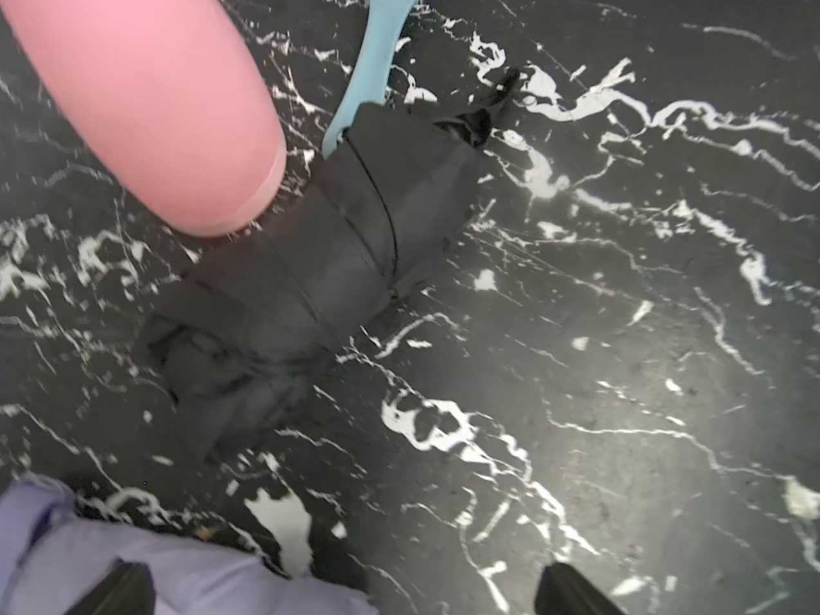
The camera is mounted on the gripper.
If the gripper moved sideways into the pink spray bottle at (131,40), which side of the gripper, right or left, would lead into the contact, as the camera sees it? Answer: left
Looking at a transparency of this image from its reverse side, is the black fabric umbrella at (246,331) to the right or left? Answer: right
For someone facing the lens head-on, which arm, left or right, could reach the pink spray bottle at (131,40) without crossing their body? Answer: right
